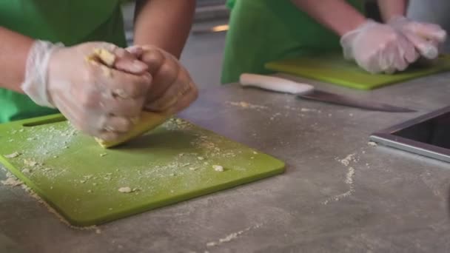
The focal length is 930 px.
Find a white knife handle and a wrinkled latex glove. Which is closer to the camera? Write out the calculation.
White knife handle: at (274, 83), depth ~ 146.4 cm
Wrinkled latex glove: at (88, 85), depth ~ 110.5 cm
Depths: 110.5 < 146.4
Closer to the camera: wrinkled latex glove
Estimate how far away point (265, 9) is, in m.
1.802
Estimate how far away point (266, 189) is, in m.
1.088
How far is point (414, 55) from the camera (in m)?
1.578
